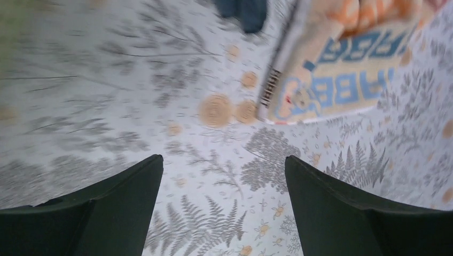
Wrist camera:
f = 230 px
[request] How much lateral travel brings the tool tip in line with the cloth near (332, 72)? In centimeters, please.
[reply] 13.7cm right
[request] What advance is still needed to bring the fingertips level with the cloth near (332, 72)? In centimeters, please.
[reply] About 16.6cm
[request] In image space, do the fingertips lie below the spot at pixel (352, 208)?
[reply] No
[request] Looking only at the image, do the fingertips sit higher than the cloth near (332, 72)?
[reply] No
